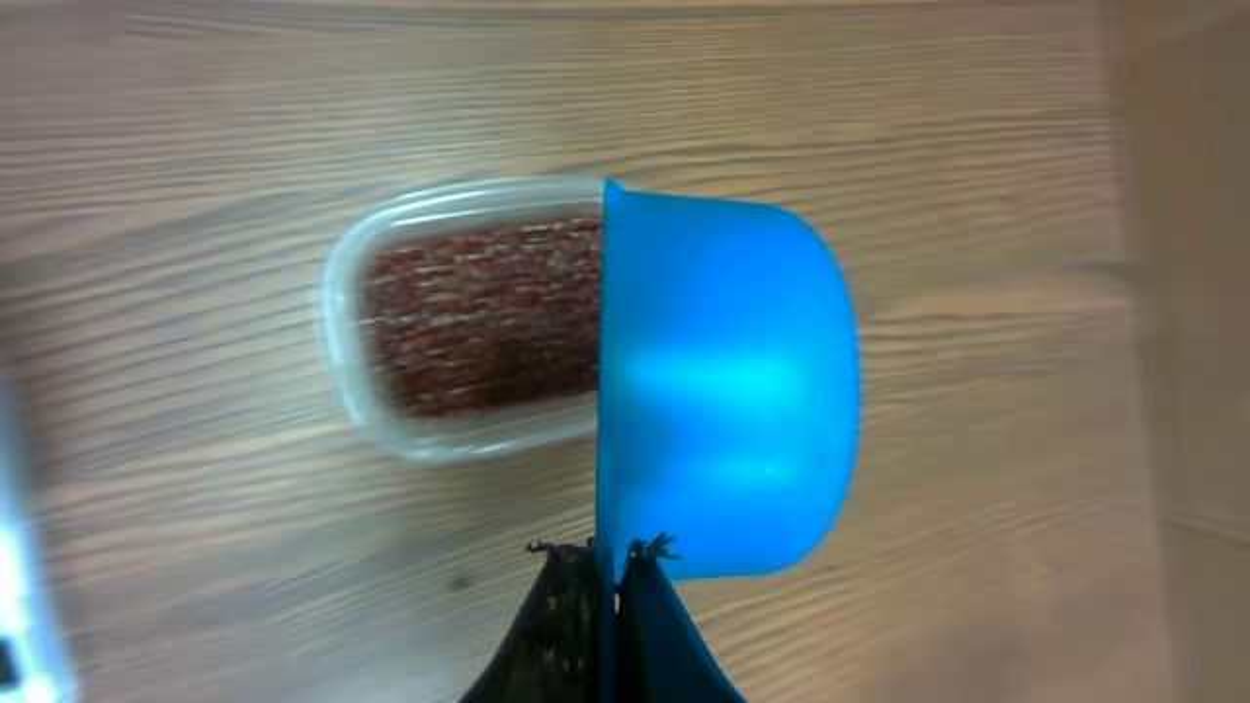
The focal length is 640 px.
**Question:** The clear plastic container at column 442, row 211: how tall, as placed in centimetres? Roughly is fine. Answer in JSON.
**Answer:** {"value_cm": 7}

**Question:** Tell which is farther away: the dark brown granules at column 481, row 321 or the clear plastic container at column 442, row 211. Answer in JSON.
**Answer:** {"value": "dark brown granules"}

